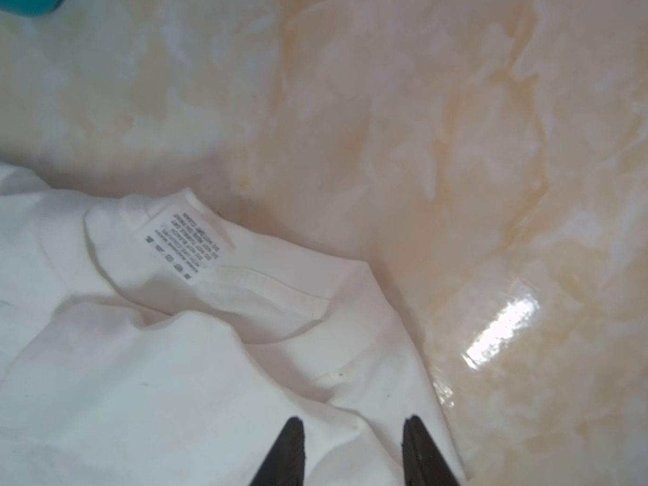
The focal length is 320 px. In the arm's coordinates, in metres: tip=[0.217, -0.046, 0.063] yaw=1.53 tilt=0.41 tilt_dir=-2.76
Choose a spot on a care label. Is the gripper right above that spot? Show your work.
Care label: pixel (183, 245)
Spot straight below the gripper: (365, 365)
Offset right in the picture ≈ -0.074 m
Offset up in the picture ≈ 0.050 m
Picture right, in the arm's axes = (cos(yaw), sin(yaw)) = (cos(1.53), sin(1.53)) = (0.041, 0.999)
Picture up, in the arm's axes = (-sin(yaw), cos(yaw)) = (-0.999, 0.041)
Move = offset right × picture right + offset up × picture up = -0.074 × (0.041, 0.999) + 0.050 × (-0.999, 0.041) = (-0.053, -0.072) m
Target = tip + move = (0.217, -0.046) + (-0.053, -0.072) = (0.164, -0.118) m
Distance to move = √((-0.053)² + (-0.072)²) = 0.089 m
Lined up (within 0.02 m)? 0.089 ≥ 0.02, so no
